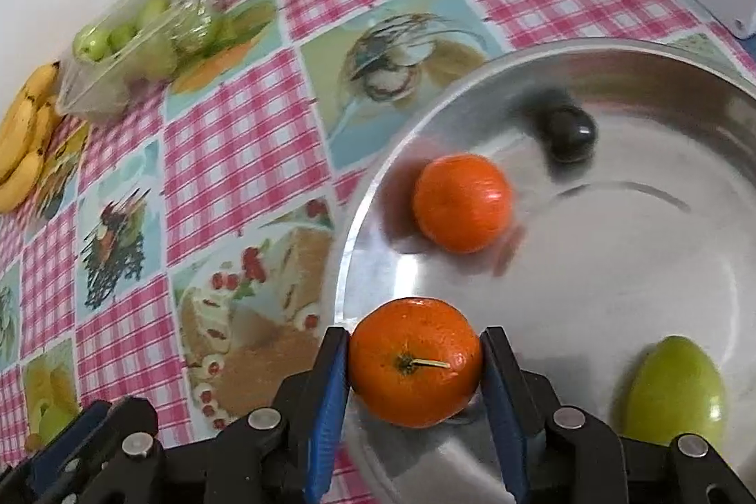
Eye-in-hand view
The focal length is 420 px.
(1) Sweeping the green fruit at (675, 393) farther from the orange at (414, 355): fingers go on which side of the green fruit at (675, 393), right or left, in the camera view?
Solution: Left
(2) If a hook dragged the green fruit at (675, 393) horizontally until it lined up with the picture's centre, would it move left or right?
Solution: Left
